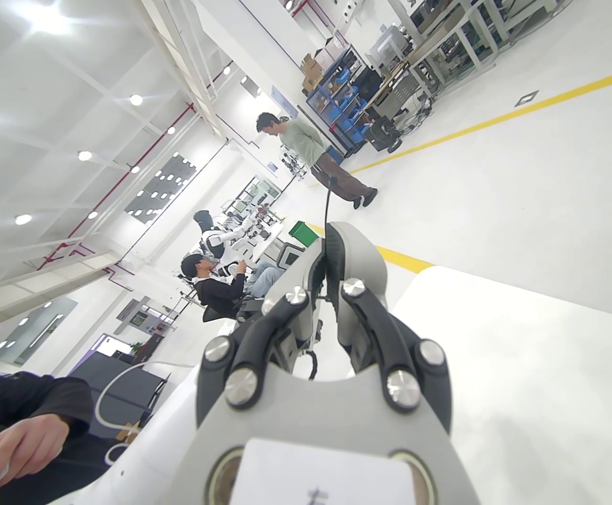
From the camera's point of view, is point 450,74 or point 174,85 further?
point 174,85

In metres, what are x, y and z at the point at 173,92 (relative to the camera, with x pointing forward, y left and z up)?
(5.442, 3.839, 3.665)

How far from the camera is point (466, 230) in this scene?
4.383 ft

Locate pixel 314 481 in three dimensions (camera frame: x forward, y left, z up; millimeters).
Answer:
(43, 2, -49)

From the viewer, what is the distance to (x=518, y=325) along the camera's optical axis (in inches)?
12.59

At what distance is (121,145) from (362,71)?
224.40 inches

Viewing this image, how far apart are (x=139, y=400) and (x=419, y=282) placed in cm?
532.9

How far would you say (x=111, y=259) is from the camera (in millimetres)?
5622

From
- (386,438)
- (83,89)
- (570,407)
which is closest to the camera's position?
(386,438)

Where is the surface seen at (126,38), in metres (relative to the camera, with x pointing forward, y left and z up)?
(3.825, 3.562, 3.559)

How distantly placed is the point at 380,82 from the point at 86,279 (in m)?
7.743

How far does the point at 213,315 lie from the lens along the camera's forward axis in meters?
2.041

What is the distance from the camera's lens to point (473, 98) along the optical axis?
2.414 m

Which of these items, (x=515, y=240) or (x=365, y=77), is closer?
(x=515, y=240)

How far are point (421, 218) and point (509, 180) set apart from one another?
58.1 cm

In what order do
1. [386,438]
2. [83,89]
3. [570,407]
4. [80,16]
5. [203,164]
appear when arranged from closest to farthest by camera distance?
[386,438] < [570,407] < [80,16] < [83,89] < [203,164]

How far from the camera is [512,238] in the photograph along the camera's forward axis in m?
1.095

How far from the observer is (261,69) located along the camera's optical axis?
4160 millimetres

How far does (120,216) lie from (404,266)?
7.453m

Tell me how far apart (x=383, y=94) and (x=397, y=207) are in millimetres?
2472

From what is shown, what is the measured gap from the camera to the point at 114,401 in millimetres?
3393

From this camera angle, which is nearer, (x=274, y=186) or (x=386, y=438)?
(x=386, y=438)

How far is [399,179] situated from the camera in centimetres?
248.5
